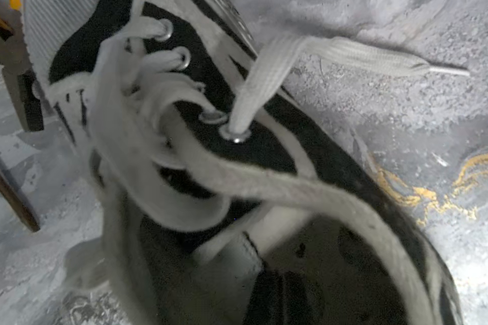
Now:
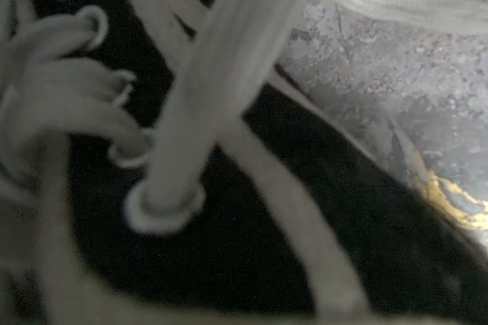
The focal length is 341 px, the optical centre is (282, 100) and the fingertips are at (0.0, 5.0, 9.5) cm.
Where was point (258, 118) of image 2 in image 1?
[271, 109]
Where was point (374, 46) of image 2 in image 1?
[342, 80]
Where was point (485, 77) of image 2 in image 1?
[411, 103]
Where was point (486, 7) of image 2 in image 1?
[408, 60]
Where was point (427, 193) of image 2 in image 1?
[376, 180]
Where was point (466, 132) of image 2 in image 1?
[400, 139]
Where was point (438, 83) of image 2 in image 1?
[383, 105]
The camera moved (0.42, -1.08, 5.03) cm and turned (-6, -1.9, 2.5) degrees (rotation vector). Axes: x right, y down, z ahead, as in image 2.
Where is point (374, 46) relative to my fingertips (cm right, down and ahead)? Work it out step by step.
Match in image 1: (342, 80)
Lens distortion: small
With the camera's turn undone = (342, 80) rotated by (6, 1.9, -2.5) degrees = (353, 41)
Parallax in x = 353 − 374 = -21 px
Pixels from centre = 353 − 282 = 71 px
Depth = (focal length × move right − pixels from centre × move ahead) ÷ parallax = (341 × 0.42 − 71 × 5.03) ÷ (-21) = (143.22 − 357.13) ÷ (-21) = -213.91 ÷ (-21) = 10.2 cm
Right of the camera = (x − centre x) × depth ÷ focal length = (374 − 282) × 10.2 ÷ 341 = 2.8 cm
Down from the camera = (y − centre y) × depth ÷ focal length = (46 − 100) × 10.2 ÷ 341 = -1.6 cm
Offset = (right, down, depth) − fingertips = (2.8, -1.6, 10.2) − (0.0, 5.0, 9.5) = (2.8, -6.6, 0.7) cm
Is that point where the fingertips would close? no
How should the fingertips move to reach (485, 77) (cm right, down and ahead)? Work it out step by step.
Match in image 1: (411, 103)
Lens distortion: small
With the camera's turn undone = (411, 103) rotated by (6, 1.9, -2.5) degrees = (424, 61)
Parallax in x = 424 − 485 = -61 px
Pixels from centre = 424 − 282 = 142 px
Depth = (focal length × move right − pixels from centre × move ahead) ÷ parallax = (341 × 0.42 − 142 × 5.03) ÷ (-61) = (143.22 − 714.26) ÷ (-61) = -571.04 ÷ (-61) = 9.4 cm
Right of the camera = (x − centre x) × depth ÷ focal length = (485 − 282) × 9.4 ÷ 341 = 5.6 cm
Down from the camera = (y − centre y) × depth ÷ focal length = (77 − 100) × 9.4 ÷ 341 = -0.6 cm
Offset = (right, down, depth) − fingertips = (5.6, -0.6, 9.4) − (0.0, 5.0, 9.5) = (5.6, -5.6, -0.1) cm
Is that point where the fingertips would close? no
